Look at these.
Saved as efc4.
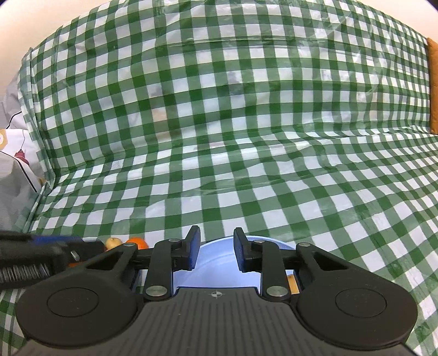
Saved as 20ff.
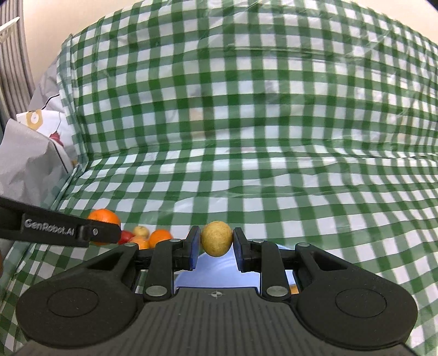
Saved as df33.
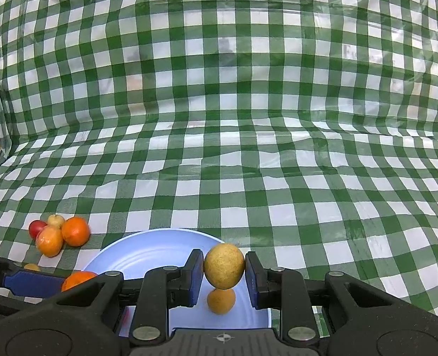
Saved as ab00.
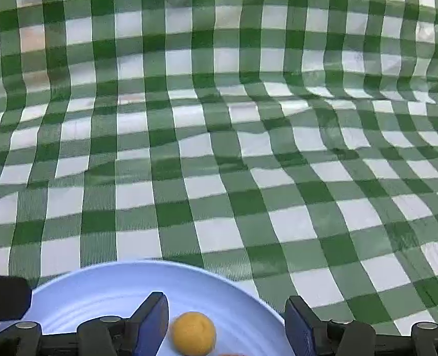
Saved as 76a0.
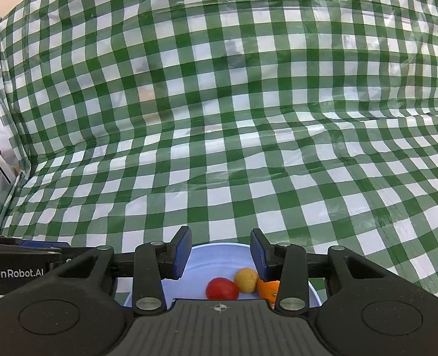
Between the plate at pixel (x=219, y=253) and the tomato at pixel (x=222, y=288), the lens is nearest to the tomato.
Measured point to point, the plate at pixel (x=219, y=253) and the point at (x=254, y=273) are 1.8 in apart.
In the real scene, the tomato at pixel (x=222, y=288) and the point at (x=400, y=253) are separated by 8.7 in, point to point.
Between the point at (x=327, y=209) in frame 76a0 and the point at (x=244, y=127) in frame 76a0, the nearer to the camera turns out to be the point at (x=327, y=209) in frame 76a0.
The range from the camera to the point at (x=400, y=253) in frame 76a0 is 9.1 in.
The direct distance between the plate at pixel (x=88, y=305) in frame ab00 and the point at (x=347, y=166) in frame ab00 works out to 10.6 in.
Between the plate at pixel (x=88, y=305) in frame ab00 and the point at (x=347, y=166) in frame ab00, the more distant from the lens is the point at (x=347, y=166) in frame ab00.
